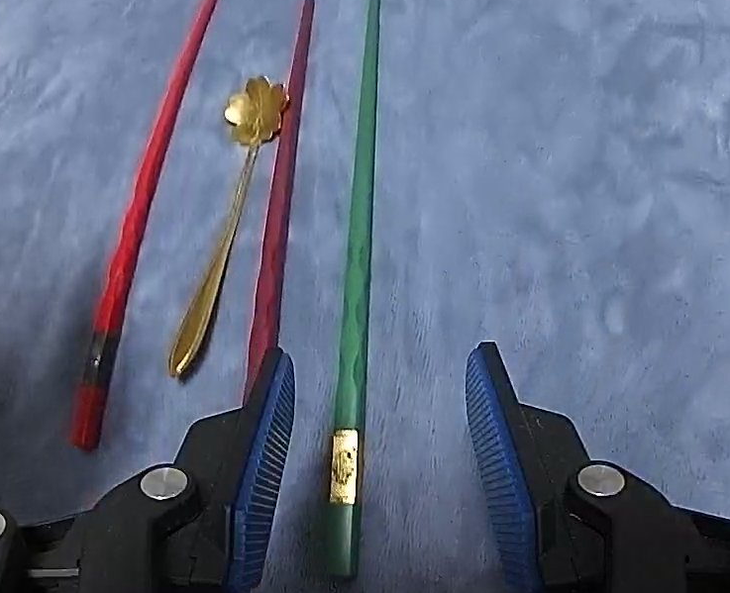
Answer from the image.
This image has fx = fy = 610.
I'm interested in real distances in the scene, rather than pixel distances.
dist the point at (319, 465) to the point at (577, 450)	88 millimeters.
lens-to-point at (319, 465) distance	162 millimeters.
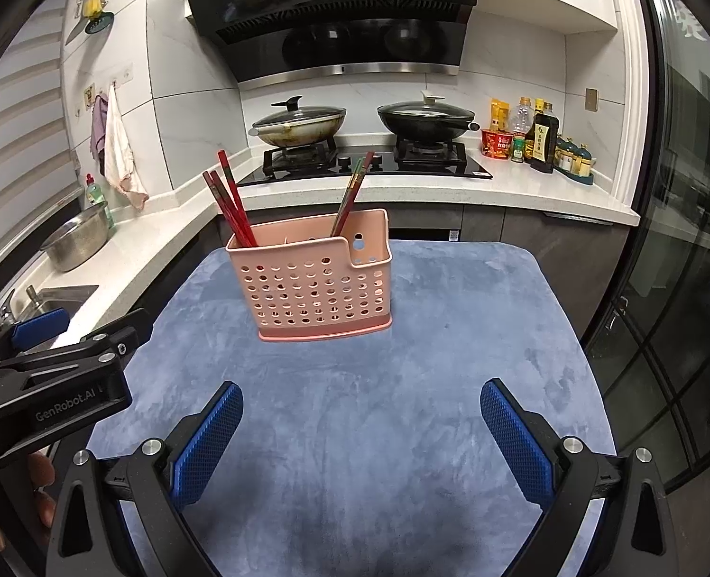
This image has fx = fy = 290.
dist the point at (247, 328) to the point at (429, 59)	1108 millimeters.
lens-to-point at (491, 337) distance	363 millimeters.
